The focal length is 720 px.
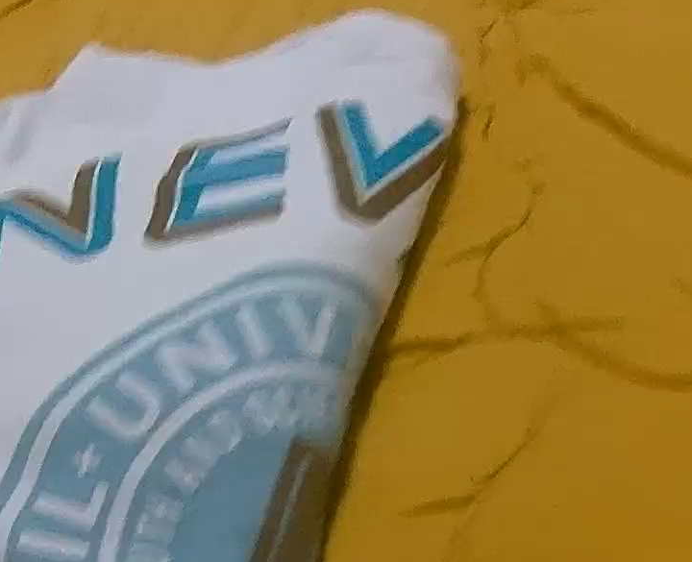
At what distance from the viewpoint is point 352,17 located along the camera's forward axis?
35.1 centimetres

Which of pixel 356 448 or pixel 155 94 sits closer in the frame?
pixel 356 448

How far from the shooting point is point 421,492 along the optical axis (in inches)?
7.24

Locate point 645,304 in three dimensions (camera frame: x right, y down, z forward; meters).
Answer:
(0.097, 0.004, 0.221)

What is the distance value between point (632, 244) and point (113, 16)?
52.4 centimetres

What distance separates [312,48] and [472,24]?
14.0cm

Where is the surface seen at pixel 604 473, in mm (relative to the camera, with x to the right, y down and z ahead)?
(69, 48, 176)

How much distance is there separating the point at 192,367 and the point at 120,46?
0.403 m

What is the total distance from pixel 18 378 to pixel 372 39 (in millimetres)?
225

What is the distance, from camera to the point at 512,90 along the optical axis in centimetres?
34.9

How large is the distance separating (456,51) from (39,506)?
1.082 ft

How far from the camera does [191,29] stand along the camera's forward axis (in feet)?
1.676

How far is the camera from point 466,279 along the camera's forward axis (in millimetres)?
249

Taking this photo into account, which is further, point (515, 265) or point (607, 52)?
point (607, 52)

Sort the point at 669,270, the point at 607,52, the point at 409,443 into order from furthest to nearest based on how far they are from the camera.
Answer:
the point at 607,52
the point at 669,270
the point at 409,443

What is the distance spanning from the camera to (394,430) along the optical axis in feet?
0.666

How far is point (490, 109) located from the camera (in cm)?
33.5

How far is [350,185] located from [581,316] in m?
0.090

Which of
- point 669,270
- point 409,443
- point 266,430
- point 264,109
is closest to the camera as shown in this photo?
point 266,430

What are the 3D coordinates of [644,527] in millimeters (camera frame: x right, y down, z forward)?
(76, 58, 160)

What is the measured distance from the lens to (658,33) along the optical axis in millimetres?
383

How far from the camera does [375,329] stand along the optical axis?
0.706ft
